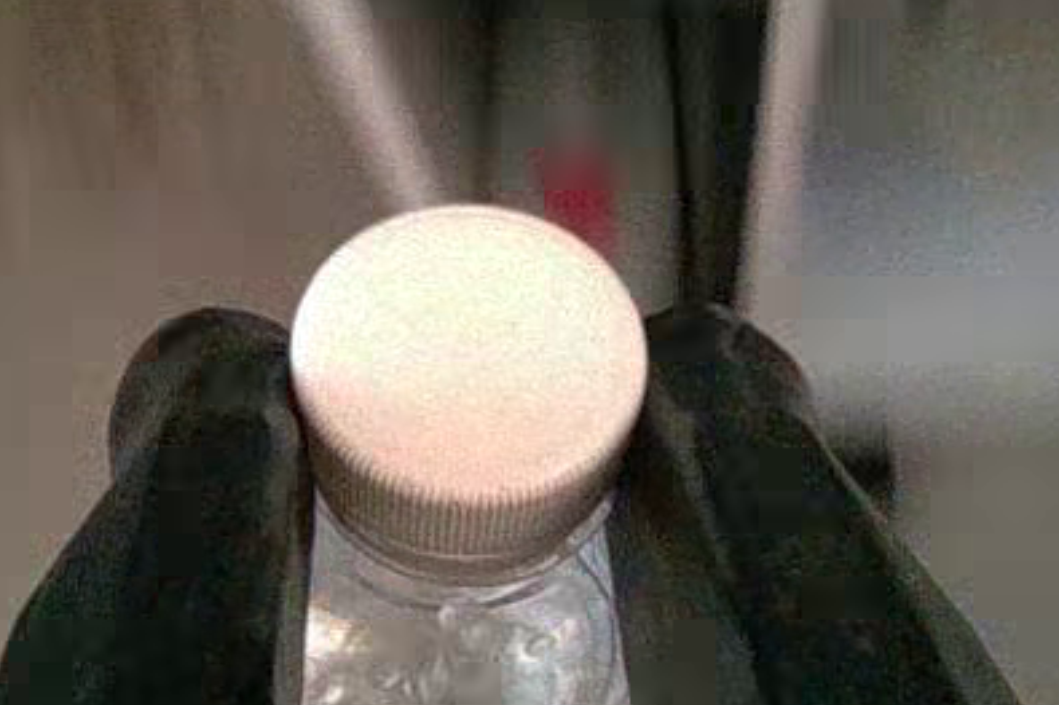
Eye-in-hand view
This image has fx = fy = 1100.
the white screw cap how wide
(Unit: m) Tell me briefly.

The width across the white screw cap works out to 0.026 metres.

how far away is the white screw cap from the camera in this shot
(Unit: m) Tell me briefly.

The distance from the camera to the white screw cap is 0.086 metres.

